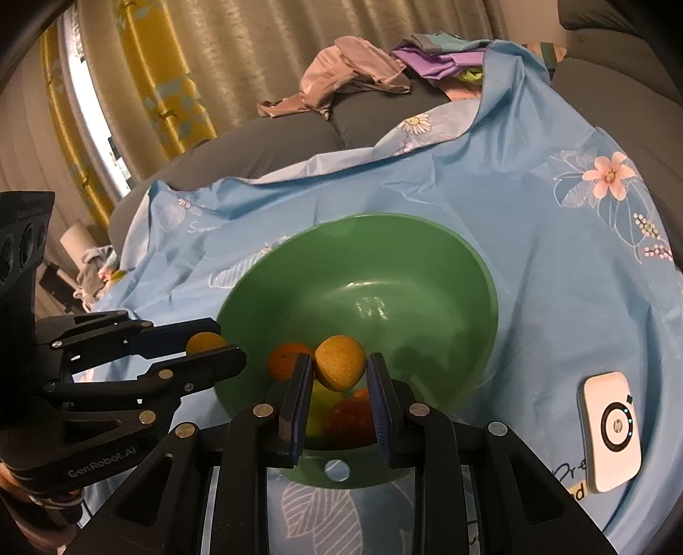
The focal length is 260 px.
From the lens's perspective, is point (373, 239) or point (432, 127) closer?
point (373, 239)

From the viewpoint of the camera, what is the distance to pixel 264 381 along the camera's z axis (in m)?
0.204

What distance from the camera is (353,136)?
505mm

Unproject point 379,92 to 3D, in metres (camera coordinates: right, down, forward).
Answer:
(0.089, -0.452, 0.463)

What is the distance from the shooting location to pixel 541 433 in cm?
12.7

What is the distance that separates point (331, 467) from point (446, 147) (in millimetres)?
519

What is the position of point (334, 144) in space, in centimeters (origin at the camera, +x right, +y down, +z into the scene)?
(-1.4, -33.4, 52.4)

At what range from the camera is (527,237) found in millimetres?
268

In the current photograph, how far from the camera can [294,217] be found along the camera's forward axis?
1.479 feet

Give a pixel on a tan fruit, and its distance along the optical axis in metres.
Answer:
(340,362), 0.114 metres

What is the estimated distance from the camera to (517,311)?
204 millimetres

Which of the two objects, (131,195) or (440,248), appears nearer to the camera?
(440,248)

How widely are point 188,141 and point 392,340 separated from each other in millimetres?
1088

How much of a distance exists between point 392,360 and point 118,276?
0.898m

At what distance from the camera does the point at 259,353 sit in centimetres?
22.7

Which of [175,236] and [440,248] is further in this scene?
[175,236]

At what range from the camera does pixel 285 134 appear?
51.4 centimetres

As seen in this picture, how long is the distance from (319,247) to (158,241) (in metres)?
0.522
